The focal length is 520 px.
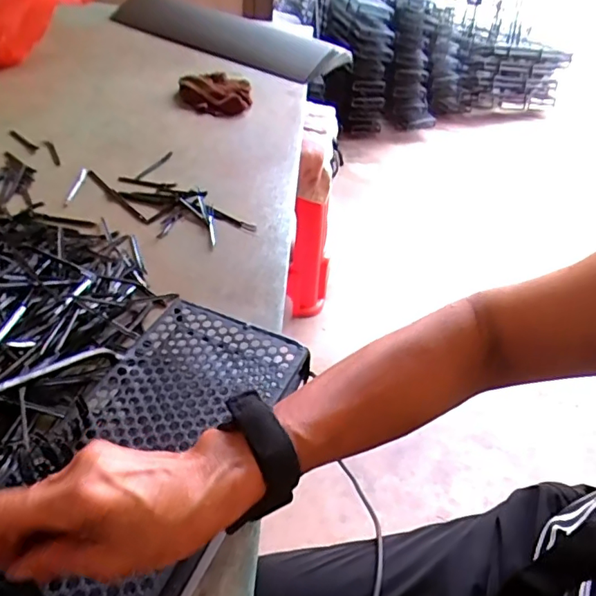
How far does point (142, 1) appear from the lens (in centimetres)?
117.0

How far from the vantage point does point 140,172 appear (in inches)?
32.58

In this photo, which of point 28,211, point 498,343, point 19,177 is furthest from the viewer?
point 19,177

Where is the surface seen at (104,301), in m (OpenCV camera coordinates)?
(-0.217, 0.003, 0.580)

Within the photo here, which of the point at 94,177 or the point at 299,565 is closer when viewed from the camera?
the point at 299,565

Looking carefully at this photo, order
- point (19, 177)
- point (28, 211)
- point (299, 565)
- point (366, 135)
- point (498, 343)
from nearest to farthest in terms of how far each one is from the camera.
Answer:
point (498, 343) → point (299, 565) → point (28, 211) → point (19, 177) → point (366, 135)

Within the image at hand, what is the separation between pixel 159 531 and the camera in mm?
260

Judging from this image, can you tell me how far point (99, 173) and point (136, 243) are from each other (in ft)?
0.647

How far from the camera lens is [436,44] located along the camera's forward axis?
178.4 cm

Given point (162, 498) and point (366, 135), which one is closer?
point (162, 498)

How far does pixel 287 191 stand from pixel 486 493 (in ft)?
2.561

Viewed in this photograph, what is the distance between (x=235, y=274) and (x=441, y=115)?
1.691m

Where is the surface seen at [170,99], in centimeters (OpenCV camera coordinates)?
(-24.6, -38.4, 99.8)

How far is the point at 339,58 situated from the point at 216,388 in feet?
2.916

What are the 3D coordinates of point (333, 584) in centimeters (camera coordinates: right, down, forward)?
(3.1, 24.8, 44.8)

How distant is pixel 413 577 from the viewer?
448mm

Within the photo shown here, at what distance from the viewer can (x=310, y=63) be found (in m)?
1.154

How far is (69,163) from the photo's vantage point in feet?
2.641

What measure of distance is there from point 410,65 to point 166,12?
90.6 cm

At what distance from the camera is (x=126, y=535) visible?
25.4 centimetres

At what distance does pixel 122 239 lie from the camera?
2.229ft

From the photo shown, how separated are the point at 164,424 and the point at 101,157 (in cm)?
54.5
